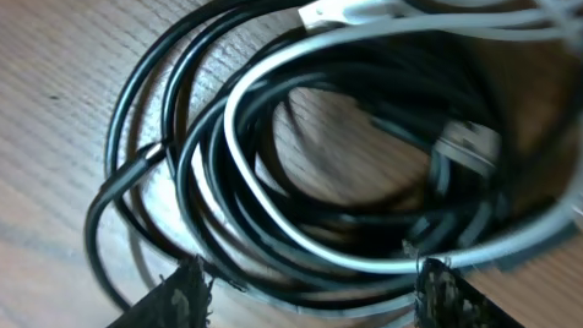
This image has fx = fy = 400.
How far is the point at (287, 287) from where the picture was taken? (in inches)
about 6.6 in

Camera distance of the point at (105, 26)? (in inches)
about 5.3 in

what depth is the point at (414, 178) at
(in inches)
about 5.6 in

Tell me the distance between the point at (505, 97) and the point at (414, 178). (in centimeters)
about 4.0 cm

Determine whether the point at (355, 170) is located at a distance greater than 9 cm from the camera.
yes

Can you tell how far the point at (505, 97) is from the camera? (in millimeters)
about 127 mm

